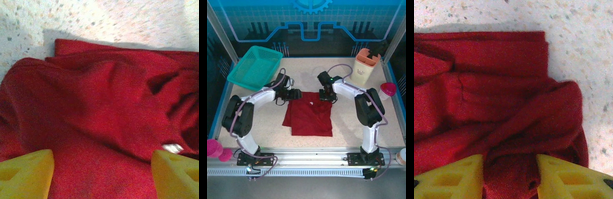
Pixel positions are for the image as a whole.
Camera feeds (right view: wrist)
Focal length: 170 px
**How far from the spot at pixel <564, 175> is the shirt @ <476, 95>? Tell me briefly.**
Around 2.5 inches, point to point.

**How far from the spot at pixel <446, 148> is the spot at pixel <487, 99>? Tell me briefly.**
Around 1.5 inches, point to point.

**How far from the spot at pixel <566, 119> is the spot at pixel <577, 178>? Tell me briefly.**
Around 1.1 inches, point to point.

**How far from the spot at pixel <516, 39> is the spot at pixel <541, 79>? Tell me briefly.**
Around 1.1 inches, point to point.

